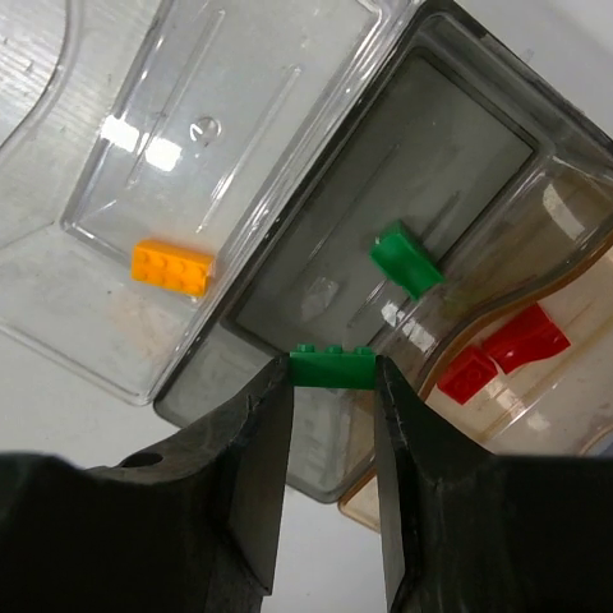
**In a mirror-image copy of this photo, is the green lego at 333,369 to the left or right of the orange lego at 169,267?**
left

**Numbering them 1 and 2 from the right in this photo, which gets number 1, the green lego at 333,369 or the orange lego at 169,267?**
the green lego

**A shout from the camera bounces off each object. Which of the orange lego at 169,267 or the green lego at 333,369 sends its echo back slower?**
the orange lego

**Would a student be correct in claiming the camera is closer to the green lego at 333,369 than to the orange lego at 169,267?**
yes

